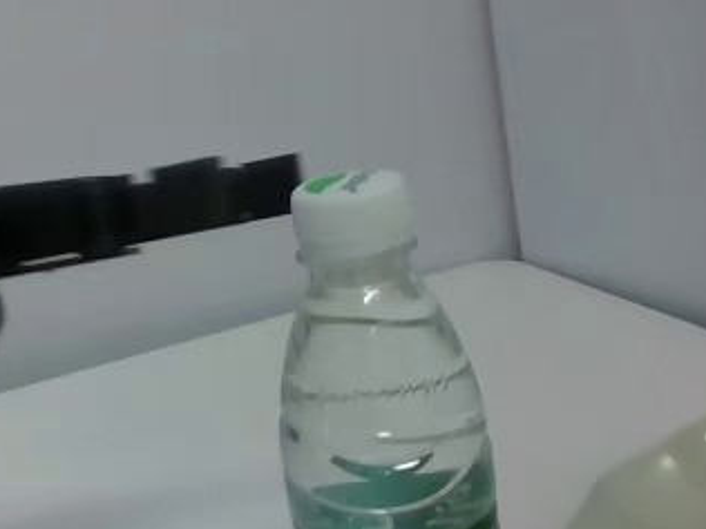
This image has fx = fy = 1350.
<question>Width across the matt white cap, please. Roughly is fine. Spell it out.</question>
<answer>thirty millimetres</answer>
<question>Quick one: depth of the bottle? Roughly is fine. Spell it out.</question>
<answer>three hundred sixty-five millimetres</answer>
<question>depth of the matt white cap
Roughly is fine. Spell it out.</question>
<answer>three hundred fifty-one millimetres</answer>
